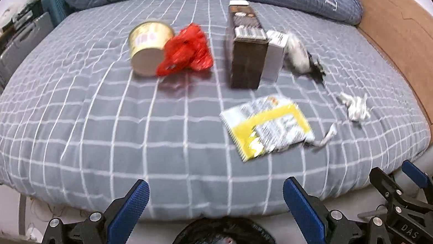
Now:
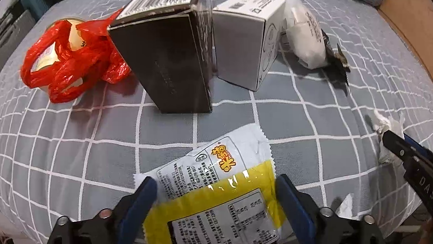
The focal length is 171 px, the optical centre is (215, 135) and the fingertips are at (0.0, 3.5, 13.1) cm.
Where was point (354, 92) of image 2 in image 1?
[329, 86]
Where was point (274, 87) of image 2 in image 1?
[284, 81]
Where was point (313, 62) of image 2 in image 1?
[303, 69]
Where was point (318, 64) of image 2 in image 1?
[305, 70]
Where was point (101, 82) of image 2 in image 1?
[183, 69]
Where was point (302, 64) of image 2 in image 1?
[297, 70]
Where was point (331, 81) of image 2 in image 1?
[314, 79]
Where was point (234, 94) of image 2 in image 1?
[265, 82]
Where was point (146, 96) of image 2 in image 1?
[220, 80]
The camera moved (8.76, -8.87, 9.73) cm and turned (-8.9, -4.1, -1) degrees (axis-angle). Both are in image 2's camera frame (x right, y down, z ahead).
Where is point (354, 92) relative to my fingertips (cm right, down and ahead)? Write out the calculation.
In image 1: (329, 86)
Lens distortion: too large to triangulate
Depth by eye: about 15.9 cm
Right of the camera: about 17.9 cm
Down from the camera: about -5.6 cm
Offset = (right, down, depth) - fingertips = (17.9, -5.6, 15.9) - (0.0, 3.5, 13.1) = (17.9, -9.1, 2.8) cm
Would closing now pinch that exact spot? no
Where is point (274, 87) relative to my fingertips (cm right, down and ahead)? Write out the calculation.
In image 1: (284, 81)
Lens distortion: too large to triangulate
Depth by eye: about 14.7 cm
Right of the camera: about 5.5 cm
Down from the camera: about -4.5 cm
Offset = (right, down, depth) - fingertips = (5.5, -4.5, 14.7) - (0.0, 3.5, 13.1) = (5.5, -8.0, 1.6) cm
Would closing now pinch that exact spot? no
